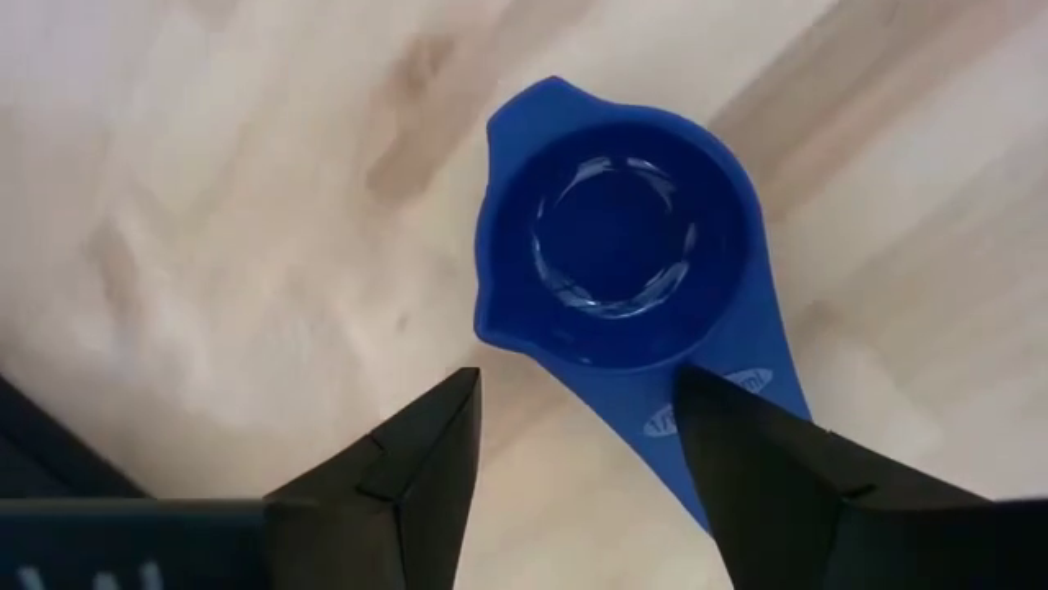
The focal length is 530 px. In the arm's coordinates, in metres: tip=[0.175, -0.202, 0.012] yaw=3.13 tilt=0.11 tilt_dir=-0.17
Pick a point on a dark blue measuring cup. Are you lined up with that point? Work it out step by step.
Dark blue measuring cup: pixel (624, 267)
Going straight down, the gripper lands at: (577, 389)
Gap right in the picture ≈ 0.010 m
Gap up in the picture ≈ 0.022 m
Picture right, in the arm's axes = (cos(yaw), sin(yaw)) = (cos(3.13), sin(3.13)) = (-1.000, 0.012)
Picture up, in the arm's axes = (-sin(yaw), cos(yaw)) = (-0.012, -1.000)
Move = gap right × picture right + gap up × picture up = 0.010 × (-1.000, 0.012) + 0.022 × (-0.012, -1.000) = (-0.010, -0.022) m
New position = tip + move = (0.175, -0.202) + (-0.010, -0.022) = (0.165, -0.224) m
Distance to move = √((-0.010)² + (-0.022)²) = 0.024 m
Lined up (within 0.02 m)? 0.024 ≥ 0.02, so no
